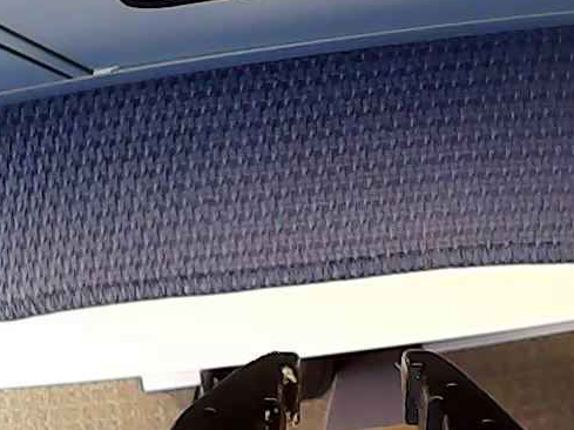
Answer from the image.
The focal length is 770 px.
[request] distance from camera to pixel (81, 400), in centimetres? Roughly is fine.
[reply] Roughly 74 centimetres from the viewpoint.
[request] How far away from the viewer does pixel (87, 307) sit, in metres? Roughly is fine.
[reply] Its depth is about 0.39 metres.
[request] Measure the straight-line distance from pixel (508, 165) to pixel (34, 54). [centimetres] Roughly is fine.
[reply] Somewhere around 22 centimetres.
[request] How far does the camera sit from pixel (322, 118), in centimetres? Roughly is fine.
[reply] Its depth is about 36 centimetres.
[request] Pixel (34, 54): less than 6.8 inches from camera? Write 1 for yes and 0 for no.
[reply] 0
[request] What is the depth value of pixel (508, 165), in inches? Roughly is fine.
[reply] About 14 inches.
